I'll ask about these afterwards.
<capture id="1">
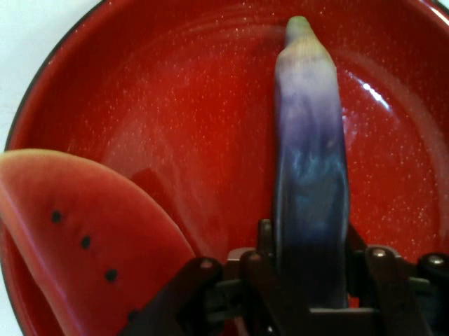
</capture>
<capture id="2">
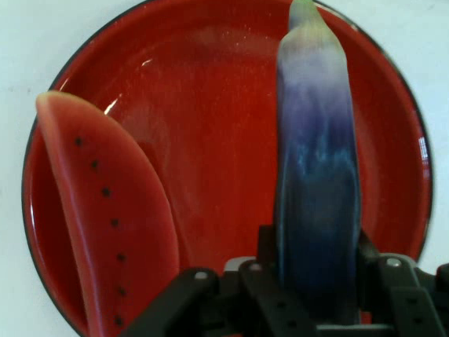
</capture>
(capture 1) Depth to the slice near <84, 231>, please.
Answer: Roughly 15.9 centimeters.
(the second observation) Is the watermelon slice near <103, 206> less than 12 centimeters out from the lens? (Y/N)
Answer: N
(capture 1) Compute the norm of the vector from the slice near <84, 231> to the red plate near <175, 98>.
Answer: Around 9.2 centimeters.
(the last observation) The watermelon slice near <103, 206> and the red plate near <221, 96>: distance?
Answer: Roughly 11.7 centimeters.
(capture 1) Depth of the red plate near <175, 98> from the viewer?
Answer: Depth: 22.3 centimeters.
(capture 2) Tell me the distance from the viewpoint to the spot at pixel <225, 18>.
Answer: Depth: 30.2 centimeters.
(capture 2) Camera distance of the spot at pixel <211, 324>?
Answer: Its depth is about 13.5 centimeters.
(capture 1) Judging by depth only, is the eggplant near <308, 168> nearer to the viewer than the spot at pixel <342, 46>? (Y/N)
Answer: Y
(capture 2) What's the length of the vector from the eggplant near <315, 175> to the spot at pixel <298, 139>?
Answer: roughly 1.2 centimeters
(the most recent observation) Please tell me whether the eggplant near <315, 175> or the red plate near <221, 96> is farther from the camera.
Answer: The more distant is the red plate.
